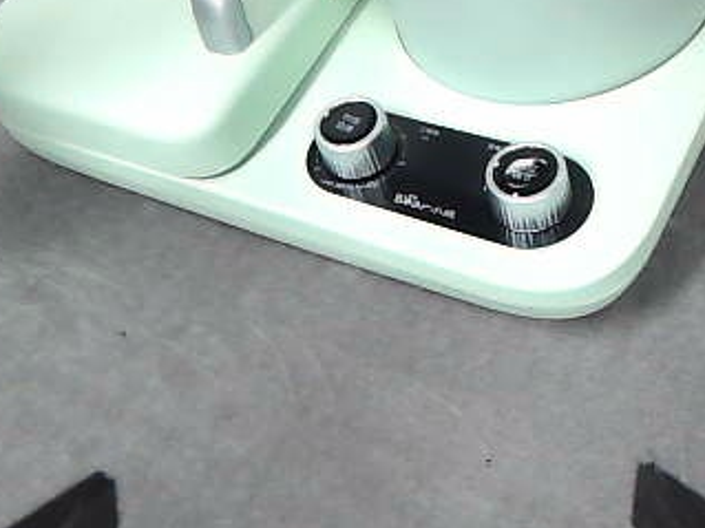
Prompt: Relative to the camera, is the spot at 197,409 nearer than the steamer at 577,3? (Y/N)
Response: N

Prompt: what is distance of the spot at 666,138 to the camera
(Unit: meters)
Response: 0.416 m

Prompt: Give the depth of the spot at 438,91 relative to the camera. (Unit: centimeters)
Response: 46.5 cm

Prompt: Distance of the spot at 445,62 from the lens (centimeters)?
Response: 45.0 cm

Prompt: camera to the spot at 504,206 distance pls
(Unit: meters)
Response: 0.398 m

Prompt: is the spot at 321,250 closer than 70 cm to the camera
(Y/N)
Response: Y

